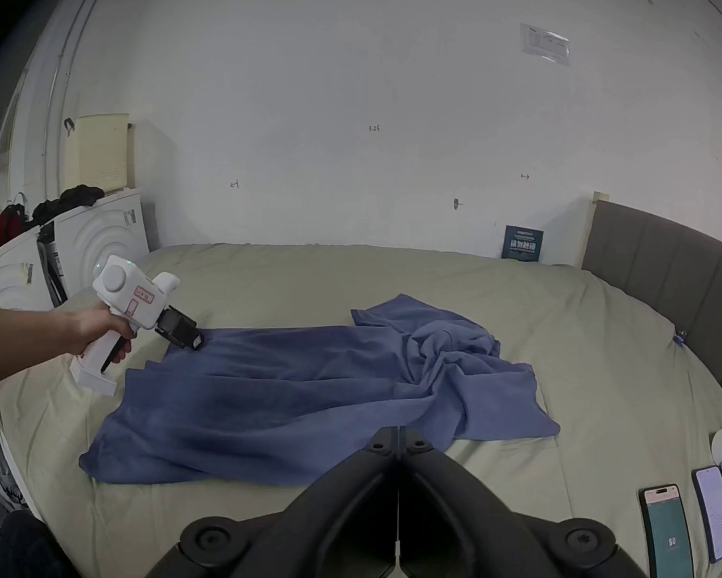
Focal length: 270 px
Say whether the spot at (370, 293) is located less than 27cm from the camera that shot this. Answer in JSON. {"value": false}
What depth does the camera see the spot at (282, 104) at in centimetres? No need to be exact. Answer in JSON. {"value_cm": 96}
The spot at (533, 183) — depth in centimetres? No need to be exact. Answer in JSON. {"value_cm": 90}
